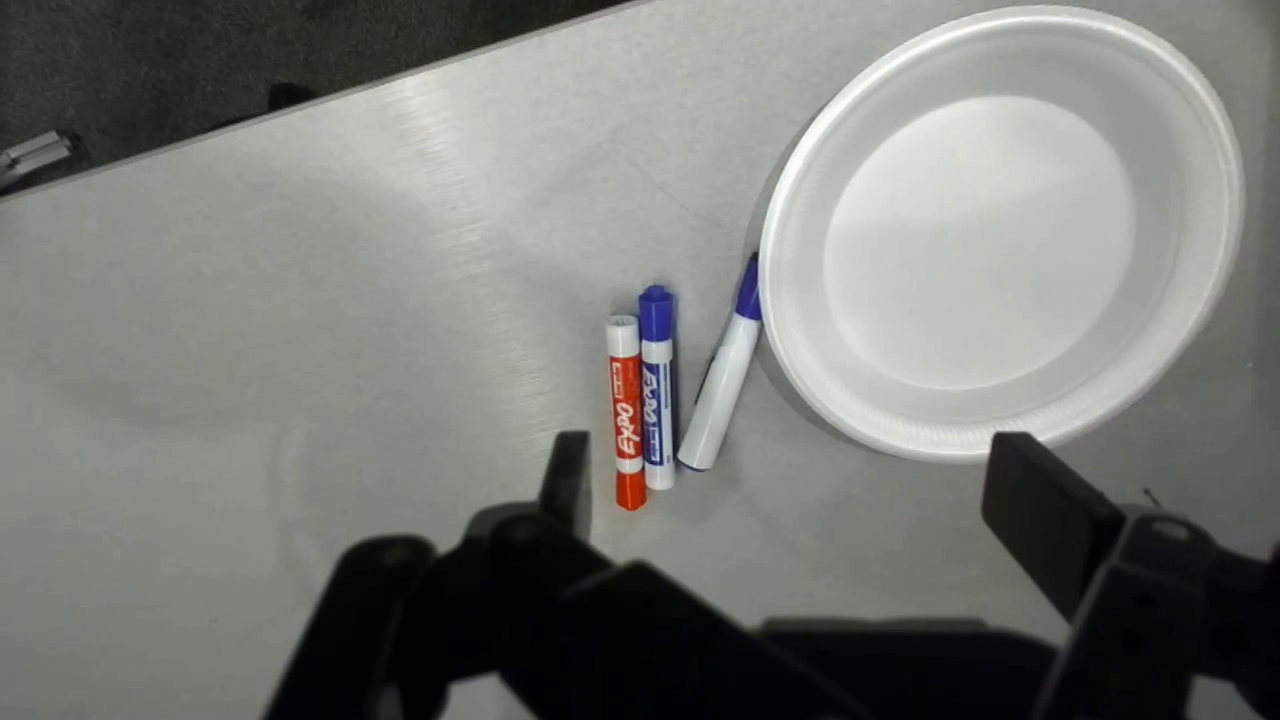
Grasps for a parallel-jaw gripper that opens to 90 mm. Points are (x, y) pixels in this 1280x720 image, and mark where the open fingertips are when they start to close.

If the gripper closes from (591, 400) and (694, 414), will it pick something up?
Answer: No

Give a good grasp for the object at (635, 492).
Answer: [[596, 408], [690, 380]]

